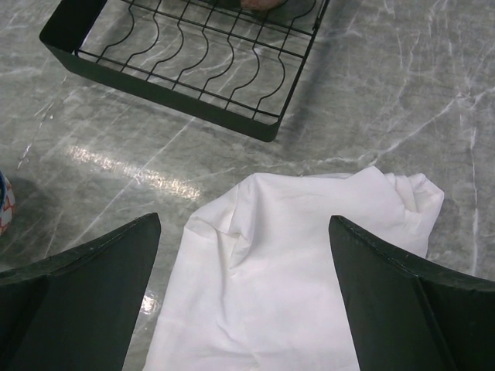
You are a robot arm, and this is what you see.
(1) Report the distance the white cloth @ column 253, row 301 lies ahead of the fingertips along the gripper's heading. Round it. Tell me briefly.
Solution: 3 cm.
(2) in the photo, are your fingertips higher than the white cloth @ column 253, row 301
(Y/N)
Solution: Y.
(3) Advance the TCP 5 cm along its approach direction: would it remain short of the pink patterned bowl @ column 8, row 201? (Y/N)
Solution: Y
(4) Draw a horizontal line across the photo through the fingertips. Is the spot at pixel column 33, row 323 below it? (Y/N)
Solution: Y.
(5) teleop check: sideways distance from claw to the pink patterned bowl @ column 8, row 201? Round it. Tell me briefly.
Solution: Best guess: 26 cm to the left.
